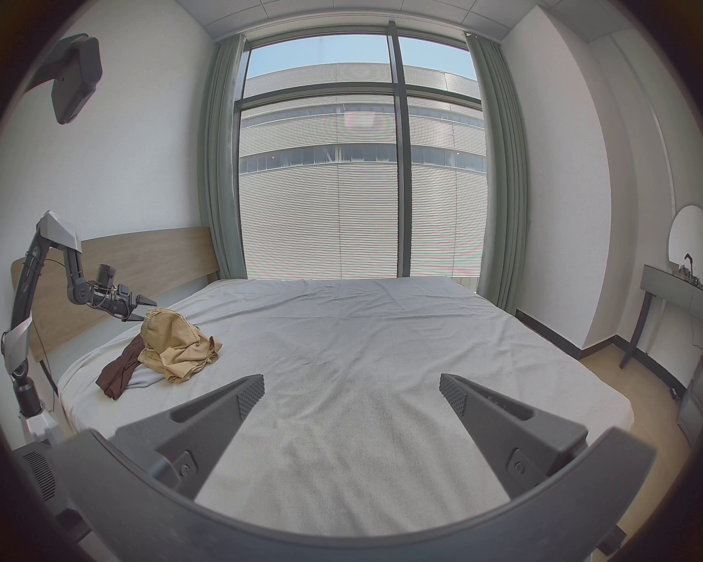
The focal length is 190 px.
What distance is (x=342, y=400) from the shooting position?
1.316 ft

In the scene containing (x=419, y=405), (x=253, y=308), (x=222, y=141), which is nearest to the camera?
(x=419, y=405)

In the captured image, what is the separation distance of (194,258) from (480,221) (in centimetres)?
236.0

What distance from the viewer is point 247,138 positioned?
1.33m

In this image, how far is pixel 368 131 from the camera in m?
1.33

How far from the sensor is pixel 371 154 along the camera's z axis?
139.0cm

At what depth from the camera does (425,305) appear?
925 mm

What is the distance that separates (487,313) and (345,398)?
2.549 ft

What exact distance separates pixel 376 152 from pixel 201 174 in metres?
1.51

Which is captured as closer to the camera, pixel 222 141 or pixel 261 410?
pixel 261 410

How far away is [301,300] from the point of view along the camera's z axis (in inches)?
40.45

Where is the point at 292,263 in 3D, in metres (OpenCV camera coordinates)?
(-0.504, -0.154, 1.594)

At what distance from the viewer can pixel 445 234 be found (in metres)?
1.45

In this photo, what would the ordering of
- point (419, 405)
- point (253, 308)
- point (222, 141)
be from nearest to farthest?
1. point (419, 405)
2. point (253, 308)
3. point (222, 141)

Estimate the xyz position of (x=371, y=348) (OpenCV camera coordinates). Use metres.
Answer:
(0.068, 0.221, 0.599)

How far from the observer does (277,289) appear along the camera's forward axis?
121.5cm

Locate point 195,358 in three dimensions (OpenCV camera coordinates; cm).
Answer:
(-49.8, 24.6, 47.5)

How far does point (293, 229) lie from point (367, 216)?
626 mm

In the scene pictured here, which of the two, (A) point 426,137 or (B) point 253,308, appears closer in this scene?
(B) point 253,308

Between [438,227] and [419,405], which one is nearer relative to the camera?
[419,405]

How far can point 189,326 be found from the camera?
52.1 cm

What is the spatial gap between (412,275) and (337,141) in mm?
1287

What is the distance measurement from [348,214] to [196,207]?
1.33 m
